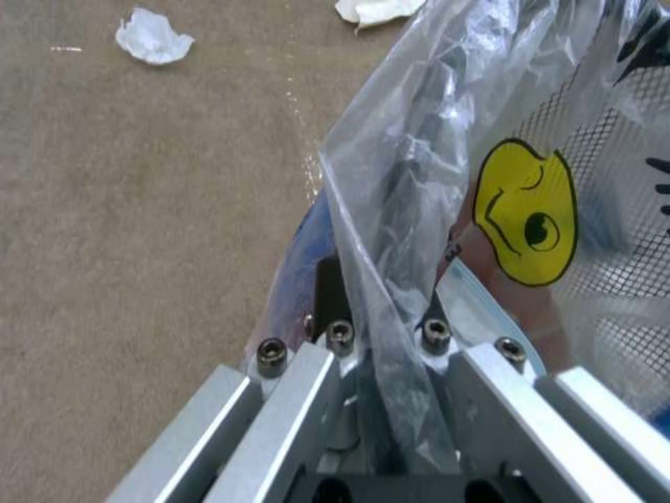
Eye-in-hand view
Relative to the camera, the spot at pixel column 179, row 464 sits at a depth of 6.1 centimeters.
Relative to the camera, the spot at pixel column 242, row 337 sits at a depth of 43.8 centimeters.
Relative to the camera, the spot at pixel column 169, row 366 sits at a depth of 40.4 centimeters.
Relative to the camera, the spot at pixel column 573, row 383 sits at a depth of 7.4 centimeters.
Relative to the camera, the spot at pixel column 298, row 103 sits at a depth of 59.5 centimeters.
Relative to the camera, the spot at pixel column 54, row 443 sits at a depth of 35.1 centimeters.
